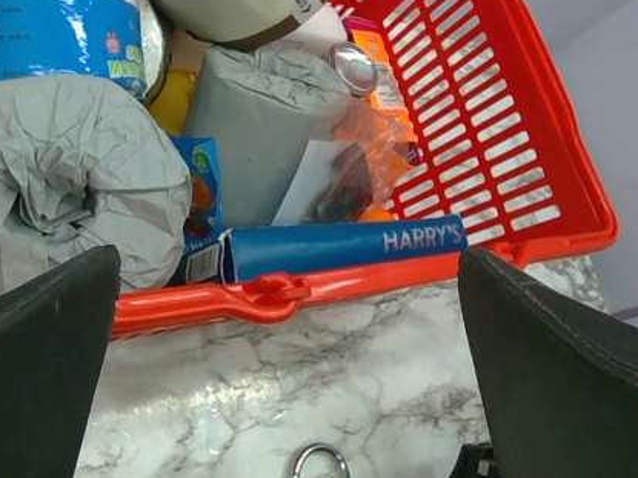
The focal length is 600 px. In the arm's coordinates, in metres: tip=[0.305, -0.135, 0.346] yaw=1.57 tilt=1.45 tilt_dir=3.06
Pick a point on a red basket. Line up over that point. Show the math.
Red basket: pixel (512, 214)
Going straight down, the gripper lands at: (25, 437)
Gap right in the picture ≈ 0.296 m
Gap up in the picture ≈ 0.167 m
Picture right, in the arm's axes = (cos(yaw), sin(yaw)) = (cos(1.57), sin(1.57)) = (0.001, 1.000)
Picture up, in the arm's axes = (-sin(yaw), cos(yaw)) = (-1.000, 0.001)
Move = gap right · picture right + gap up · picture up = 0.296 · (0.001, 1.000) + 0.167 · (-1.000, 0.001) = (-0.167, 0.296) m
Target = tip + move = (0.305, -0.135) + (-0.167, 0.296) = (0.138, 0.161) m
Distance to move = √((-0.167)² + 0.296²) = 0.340 m
Already lined up (within 0.02 m)? 0.340 ≥ 0.02, so no
